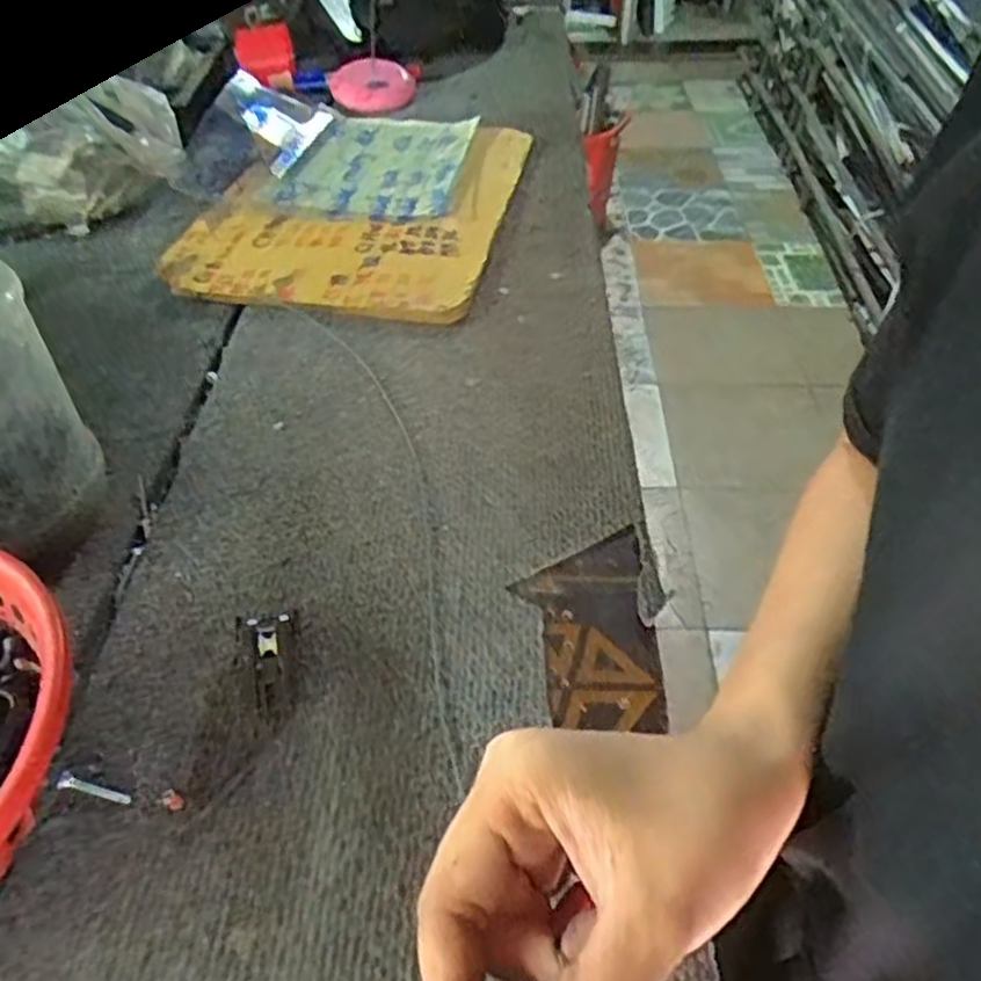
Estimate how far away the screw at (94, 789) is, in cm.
32.6
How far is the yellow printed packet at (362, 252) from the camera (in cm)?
67.6
